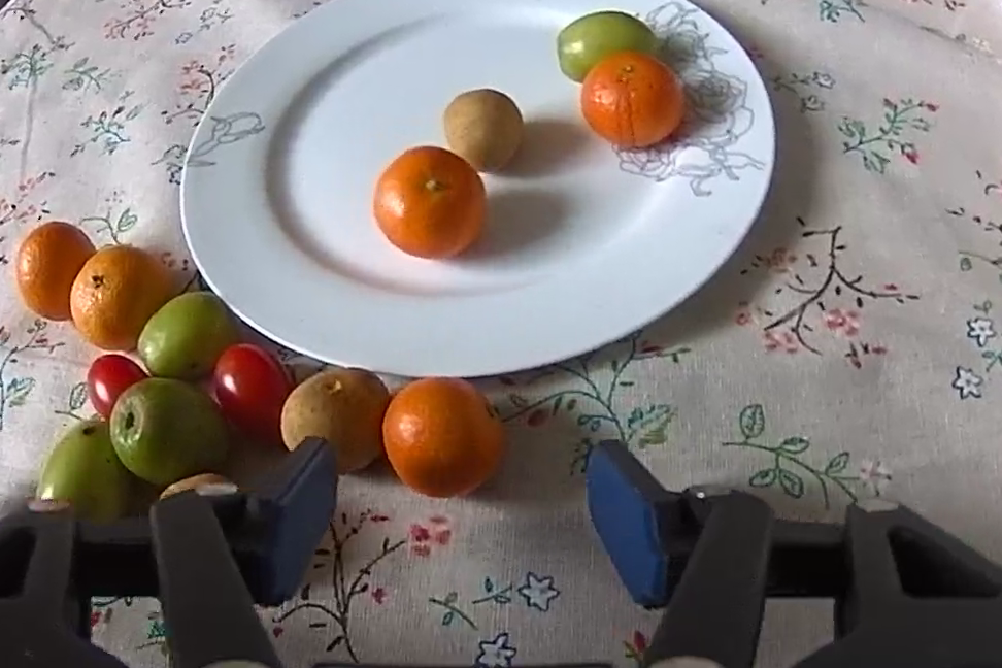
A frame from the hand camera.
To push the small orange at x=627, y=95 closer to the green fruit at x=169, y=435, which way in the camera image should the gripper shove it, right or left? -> left
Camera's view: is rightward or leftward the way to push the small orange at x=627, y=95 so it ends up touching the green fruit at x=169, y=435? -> leftward
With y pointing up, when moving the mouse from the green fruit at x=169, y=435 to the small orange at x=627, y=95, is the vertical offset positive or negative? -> positive
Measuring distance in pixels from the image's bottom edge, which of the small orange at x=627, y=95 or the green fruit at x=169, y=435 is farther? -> the small orange
